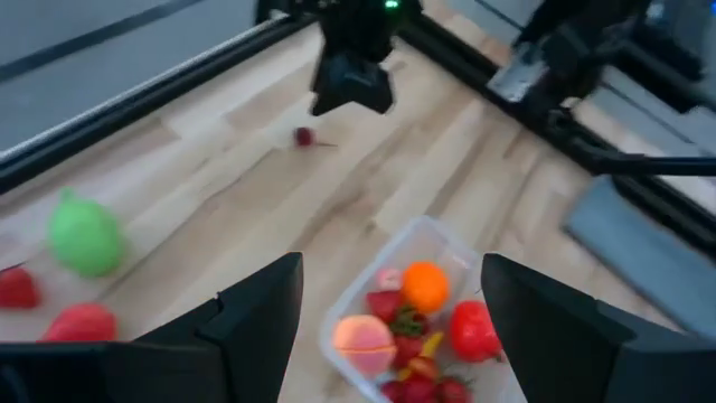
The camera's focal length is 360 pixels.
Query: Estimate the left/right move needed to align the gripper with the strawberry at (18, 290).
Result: left by 0.277 m
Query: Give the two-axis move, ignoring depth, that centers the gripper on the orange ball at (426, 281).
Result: right by 0.054 m / down by 0.138 m
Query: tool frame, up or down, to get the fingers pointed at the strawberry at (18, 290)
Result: down
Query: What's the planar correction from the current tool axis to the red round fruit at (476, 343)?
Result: right by 0.094 m / down by 0.176 m
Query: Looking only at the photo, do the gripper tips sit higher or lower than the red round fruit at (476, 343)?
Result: higher
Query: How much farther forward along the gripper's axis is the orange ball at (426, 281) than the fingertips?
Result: approximately 0.215 m
